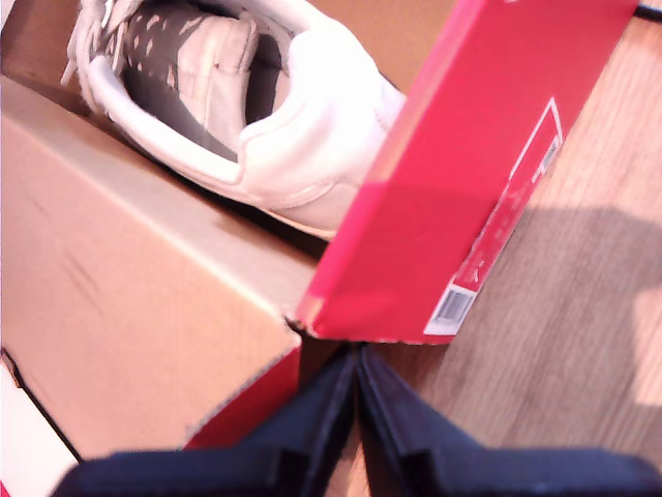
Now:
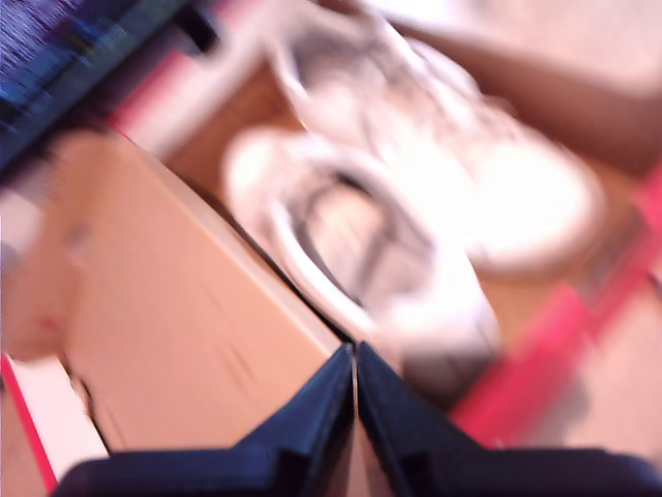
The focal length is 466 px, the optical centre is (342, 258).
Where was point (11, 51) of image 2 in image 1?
out of view
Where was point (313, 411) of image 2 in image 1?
on the gripper
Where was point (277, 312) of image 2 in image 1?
[86, 188]
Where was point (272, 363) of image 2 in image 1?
[106, 262]
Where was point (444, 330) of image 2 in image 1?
[330, 150]
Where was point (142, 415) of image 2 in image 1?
[49, 369]
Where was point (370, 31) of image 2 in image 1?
out of view
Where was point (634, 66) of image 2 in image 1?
out of view
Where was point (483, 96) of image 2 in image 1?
out of view
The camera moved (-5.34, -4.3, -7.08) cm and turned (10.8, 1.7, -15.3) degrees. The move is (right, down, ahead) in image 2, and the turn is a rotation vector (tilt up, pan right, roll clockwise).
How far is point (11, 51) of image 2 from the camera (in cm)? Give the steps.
In image 1: out of view, so can't triangulate
Estimated depth ≈ 35.1 cm
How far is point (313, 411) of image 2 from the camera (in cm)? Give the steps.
In image 1: it moves with the camera, so can't triangulate
Estimated depth ≈ 9.2 cm
